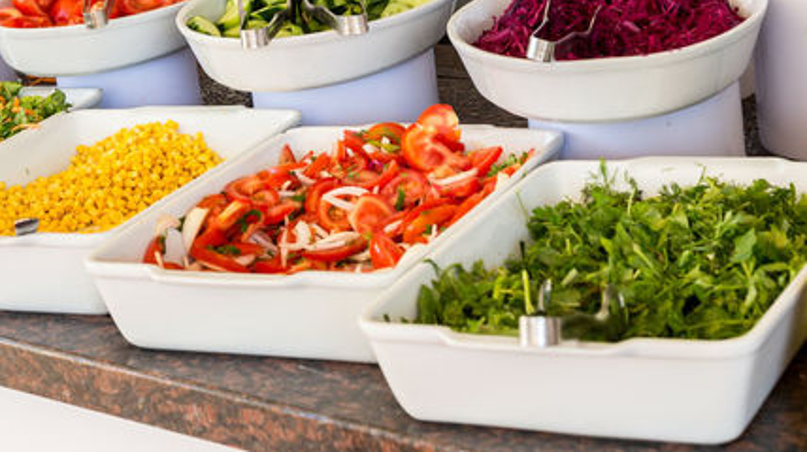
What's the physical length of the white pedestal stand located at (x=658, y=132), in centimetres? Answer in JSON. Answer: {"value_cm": 18}
